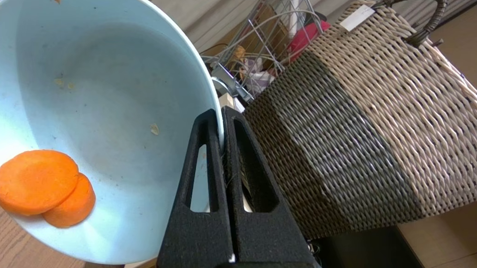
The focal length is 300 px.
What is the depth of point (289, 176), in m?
0.576
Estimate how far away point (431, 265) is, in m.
0.649
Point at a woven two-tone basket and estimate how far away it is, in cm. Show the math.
Pixel: (369, 120)
Opposite edges: (331, 26), (412, 220)
Size in pixels = √((412 − 331)² + (220 − 26)²) = 210 px
Real size ≈ 36.9 cm
Distance = focal length × real size ÷ size in pixels = 300 × 36.9 ÷ 210 = 52.7 cm
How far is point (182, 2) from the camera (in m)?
1.500
